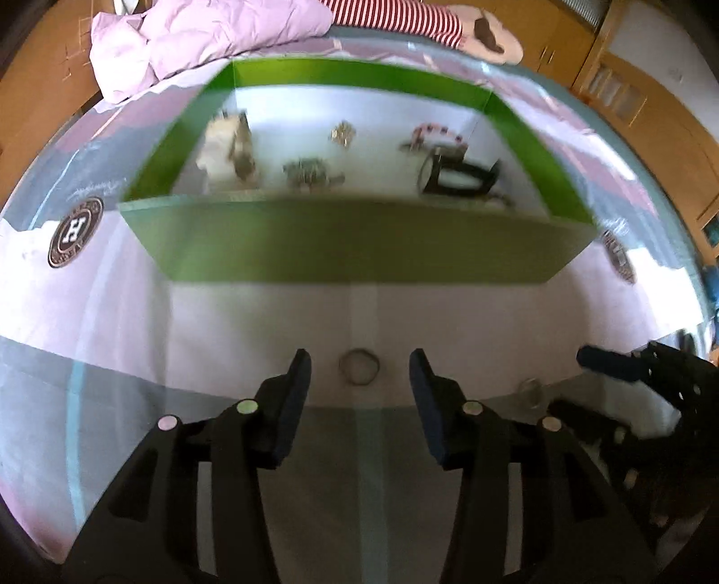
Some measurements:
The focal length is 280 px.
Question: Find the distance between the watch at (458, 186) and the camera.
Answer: 8.0 inches

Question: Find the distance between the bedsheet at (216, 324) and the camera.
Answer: 5.5 inches

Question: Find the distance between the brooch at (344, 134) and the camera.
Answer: 8.9 inches

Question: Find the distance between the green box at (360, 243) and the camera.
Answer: 5.0 inches

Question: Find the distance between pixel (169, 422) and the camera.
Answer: 2.5 inches

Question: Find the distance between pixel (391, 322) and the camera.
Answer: 6.1 inches

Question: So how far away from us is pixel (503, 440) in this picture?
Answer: 2.4 inches

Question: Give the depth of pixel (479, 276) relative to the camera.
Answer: 6.5 inches

